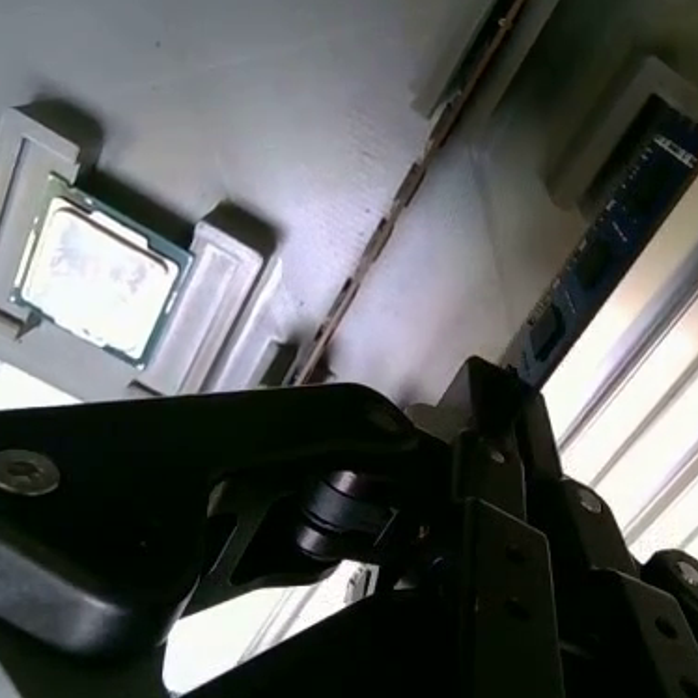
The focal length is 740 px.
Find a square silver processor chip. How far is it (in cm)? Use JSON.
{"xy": [97, 279], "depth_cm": 18.2}
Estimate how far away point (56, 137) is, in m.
0.17
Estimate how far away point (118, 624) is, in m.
0.07
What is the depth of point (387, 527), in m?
0.11
